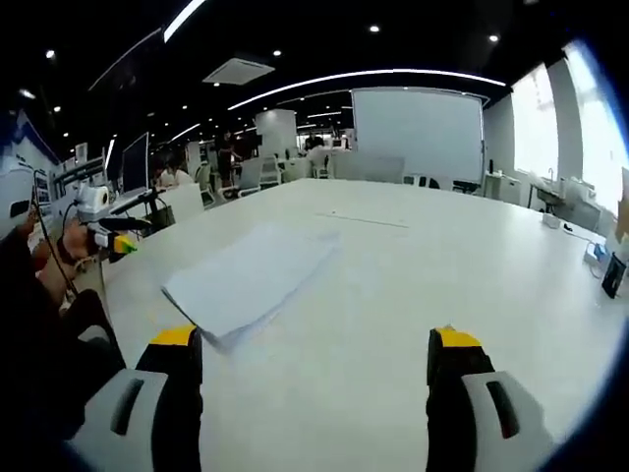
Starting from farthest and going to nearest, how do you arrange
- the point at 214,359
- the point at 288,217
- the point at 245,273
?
the point at 288,217 > the point at 245,273 > the point at 214,359

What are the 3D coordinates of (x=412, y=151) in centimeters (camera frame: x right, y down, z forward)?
(62.8, -56.3, 114.7)

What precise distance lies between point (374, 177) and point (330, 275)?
3.274 ft

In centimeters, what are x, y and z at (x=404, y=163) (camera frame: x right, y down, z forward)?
(50.4, -42.6, 103.7)

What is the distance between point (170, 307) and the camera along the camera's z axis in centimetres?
25.4

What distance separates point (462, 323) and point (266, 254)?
1.160ft

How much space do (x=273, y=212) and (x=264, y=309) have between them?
44.2cm

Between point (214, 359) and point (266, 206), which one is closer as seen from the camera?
point (214, 359)

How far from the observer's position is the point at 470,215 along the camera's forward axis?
21.16 inches

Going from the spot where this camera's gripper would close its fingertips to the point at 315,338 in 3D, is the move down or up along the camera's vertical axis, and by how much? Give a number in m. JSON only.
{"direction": "down", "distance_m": 0.055}

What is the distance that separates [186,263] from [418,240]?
503 mm

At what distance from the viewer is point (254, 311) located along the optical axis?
0.836ft

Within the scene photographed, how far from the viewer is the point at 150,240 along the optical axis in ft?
1.747

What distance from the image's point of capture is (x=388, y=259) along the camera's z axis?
1.160 feet

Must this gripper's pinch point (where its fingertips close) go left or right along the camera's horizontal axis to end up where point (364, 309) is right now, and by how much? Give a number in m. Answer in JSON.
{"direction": "right", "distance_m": 0.051}

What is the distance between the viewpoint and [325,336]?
21.3 cm

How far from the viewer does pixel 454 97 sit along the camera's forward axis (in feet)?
2.831

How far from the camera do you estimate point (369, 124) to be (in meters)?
1.172

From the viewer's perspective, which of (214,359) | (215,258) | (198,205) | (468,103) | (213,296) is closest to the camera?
(214,359)

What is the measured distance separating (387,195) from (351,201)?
18.5 cm

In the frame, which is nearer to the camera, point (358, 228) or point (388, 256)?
point (388, 256)

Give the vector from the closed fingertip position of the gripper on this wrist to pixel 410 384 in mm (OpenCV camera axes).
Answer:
(78, 80, 15)

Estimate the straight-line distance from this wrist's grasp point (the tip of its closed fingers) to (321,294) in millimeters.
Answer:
155

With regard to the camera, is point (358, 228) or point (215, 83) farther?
point (215, 83)

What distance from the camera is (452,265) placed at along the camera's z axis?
31.3 centimetres

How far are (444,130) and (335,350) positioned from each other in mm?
1394

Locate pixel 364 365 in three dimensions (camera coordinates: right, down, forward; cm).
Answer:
(4.9, 12.4, 17.3)
